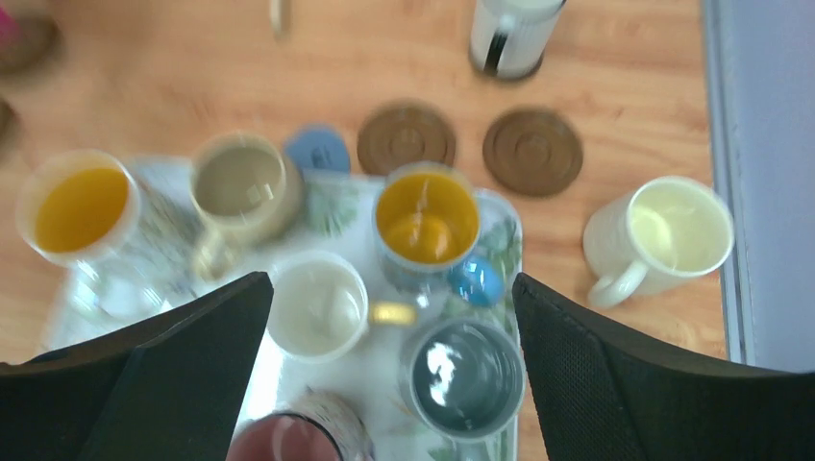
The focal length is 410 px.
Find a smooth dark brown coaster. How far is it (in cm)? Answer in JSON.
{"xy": [24, 48], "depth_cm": 50.5}
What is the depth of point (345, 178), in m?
0.456
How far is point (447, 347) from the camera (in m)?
0.397
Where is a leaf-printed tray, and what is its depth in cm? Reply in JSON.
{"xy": [332, 228], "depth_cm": 43.7}
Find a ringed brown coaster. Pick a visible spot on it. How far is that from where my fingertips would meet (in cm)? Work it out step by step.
Where the fingertips would meet: at (387, 282), depth ≈ 14.9 cm
Ringed brown coaster: at (533, 149), depth ≈ 46.2 cm
Ahead = object depth - fingertip depth = 46.2 - 14.9 = 31.3 cm
Right of the fingertips ≈ 15.2 cm
Down from the fingertips ≈ -10.8 cm
Straight-line distance = √(ahead² + right² + down²) = √(31.3² + 15.2² + (-10.8)²) = 36.4 cm
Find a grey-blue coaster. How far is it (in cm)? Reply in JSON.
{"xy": [315, 148], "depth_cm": 46.9}
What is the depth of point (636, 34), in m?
0.518
